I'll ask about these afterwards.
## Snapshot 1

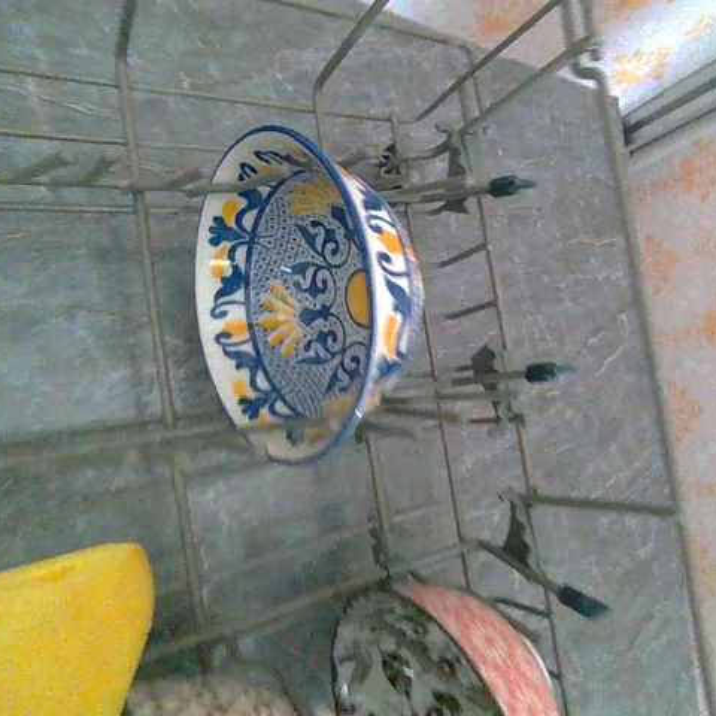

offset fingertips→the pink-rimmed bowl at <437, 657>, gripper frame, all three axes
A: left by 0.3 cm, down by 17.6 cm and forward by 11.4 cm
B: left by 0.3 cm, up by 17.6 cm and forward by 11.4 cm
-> A
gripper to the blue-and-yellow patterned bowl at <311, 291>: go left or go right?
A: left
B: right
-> A
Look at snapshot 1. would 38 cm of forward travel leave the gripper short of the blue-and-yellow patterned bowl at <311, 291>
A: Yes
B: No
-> B
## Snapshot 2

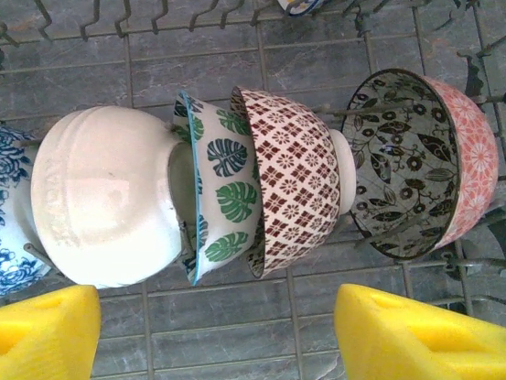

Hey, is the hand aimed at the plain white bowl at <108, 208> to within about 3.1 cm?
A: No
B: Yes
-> A
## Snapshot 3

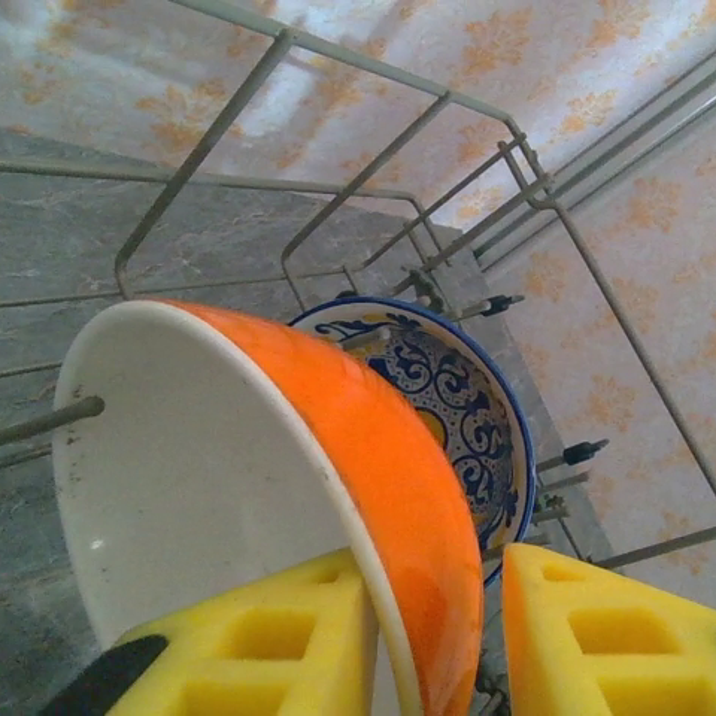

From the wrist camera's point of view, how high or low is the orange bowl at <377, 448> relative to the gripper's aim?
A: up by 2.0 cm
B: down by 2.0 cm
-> A
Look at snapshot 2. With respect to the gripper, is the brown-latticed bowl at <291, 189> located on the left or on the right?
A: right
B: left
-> A
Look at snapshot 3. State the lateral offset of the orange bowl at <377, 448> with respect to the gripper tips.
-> left by 1.0 cm
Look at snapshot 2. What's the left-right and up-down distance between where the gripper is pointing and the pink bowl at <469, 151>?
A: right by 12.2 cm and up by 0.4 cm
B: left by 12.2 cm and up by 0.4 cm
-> A
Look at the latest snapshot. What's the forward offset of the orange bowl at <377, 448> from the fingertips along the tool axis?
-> 0.5 cm
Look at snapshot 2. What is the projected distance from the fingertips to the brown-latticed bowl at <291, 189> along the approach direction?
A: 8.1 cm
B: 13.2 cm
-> A
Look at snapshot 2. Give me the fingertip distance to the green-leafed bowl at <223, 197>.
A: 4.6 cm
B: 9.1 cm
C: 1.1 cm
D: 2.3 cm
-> B
